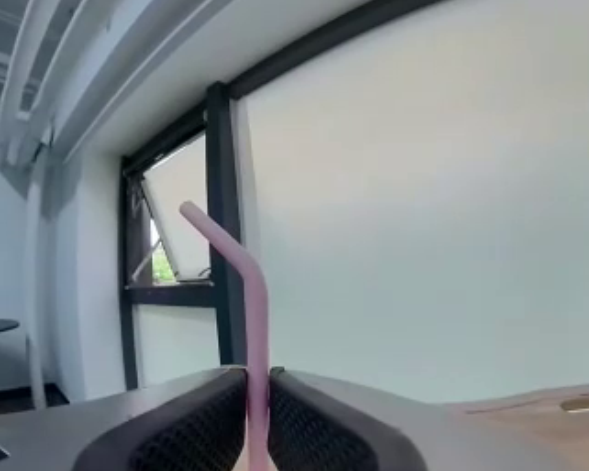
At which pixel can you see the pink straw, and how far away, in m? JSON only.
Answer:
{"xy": [255, 405], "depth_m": 0.101}

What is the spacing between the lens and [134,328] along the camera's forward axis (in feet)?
4.595

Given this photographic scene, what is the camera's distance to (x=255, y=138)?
103.5 centimetres

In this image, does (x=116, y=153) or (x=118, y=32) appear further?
(x=116, y=153)

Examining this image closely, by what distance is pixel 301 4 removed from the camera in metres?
0.723

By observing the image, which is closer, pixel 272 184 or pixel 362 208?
pixel 362 208

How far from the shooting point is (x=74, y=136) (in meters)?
1.480

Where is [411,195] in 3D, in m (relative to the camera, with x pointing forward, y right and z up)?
(0.718, 0.315, 0.106)

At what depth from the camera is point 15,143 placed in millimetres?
1381

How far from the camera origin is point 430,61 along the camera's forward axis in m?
0.692

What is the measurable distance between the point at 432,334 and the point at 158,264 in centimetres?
151.2

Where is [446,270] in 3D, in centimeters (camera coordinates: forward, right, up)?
(65.9, 38.3, -8.8)

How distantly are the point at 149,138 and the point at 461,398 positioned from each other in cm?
174.1

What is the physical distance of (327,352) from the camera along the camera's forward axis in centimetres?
81.8

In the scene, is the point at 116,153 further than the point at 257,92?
Yes

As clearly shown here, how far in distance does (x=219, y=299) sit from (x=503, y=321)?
84.9 centimetres

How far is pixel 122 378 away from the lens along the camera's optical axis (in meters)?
1.318

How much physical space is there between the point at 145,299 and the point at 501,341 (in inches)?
58.16
